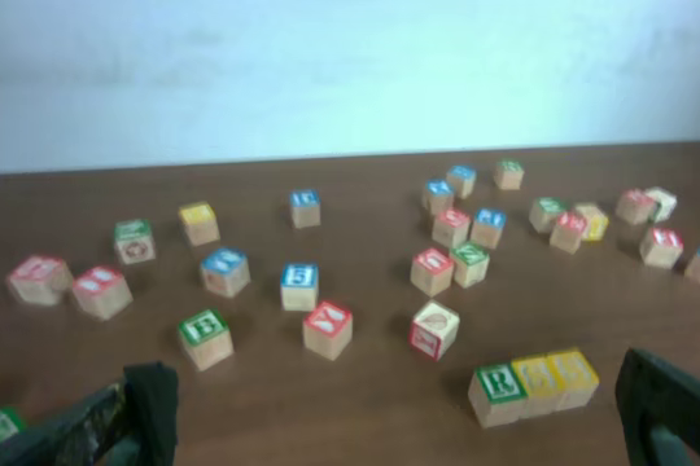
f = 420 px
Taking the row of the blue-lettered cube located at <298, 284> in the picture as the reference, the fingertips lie below it.
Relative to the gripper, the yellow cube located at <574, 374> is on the right.
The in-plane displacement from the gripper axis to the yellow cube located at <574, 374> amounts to 147 mm to the right and 166 mm down.
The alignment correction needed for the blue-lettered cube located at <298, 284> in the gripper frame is 77 mm to the left and 136 mm down.
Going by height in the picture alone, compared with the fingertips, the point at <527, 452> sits lower.
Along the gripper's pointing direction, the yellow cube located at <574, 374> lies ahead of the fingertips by 170 mm.
